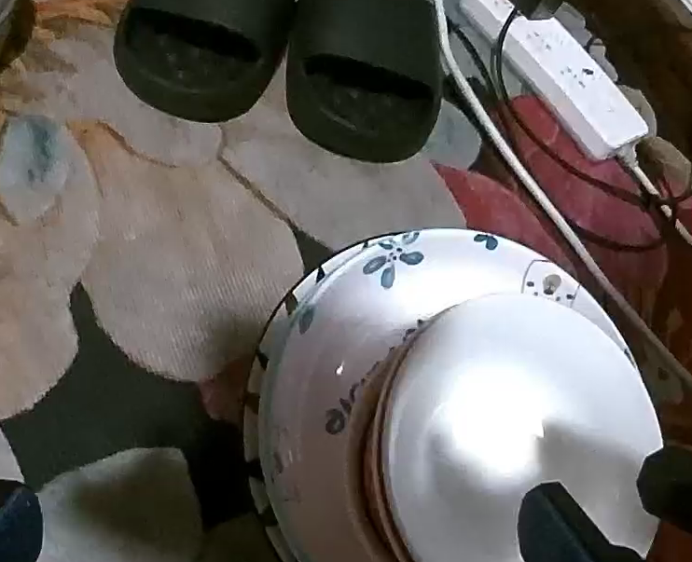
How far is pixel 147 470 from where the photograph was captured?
22.3cm

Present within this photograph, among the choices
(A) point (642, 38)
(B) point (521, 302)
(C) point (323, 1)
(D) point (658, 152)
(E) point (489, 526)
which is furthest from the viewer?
(A) point (642, 38)

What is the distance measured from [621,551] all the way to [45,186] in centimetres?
28.6

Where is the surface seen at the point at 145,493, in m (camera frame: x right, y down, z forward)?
(-0.083, 0.089, 0.218)

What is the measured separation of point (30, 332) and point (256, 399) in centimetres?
11.0

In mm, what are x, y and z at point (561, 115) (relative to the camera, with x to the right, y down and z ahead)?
(173, -133, 422)

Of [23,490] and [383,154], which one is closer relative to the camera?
[23,490]

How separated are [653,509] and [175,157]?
273mm

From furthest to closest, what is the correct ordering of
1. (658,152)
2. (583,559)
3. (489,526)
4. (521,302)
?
(658,152) > (521,302) > (489,526) > (583,559)

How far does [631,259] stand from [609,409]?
0.25 meters

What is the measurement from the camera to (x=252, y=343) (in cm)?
26.5

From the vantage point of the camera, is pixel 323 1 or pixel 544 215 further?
pixel 544 215

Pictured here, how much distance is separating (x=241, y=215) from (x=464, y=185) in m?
0.15

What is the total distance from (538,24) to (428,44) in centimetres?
16.4

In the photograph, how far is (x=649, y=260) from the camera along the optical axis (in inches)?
15.80

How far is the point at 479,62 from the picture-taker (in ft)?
1.39

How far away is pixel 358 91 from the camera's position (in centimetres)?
35.6

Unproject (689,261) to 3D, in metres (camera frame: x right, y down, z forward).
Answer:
(0.290, -0.021, 0.423)

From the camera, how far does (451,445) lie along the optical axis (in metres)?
0.17

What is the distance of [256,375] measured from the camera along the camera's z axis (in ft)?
0.72

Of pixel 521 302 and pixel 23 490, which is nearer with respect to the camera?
pixel 23 490

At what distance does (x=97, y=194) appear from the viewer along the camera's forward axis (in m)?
0.27

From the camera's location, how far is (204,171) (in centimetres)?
29.9
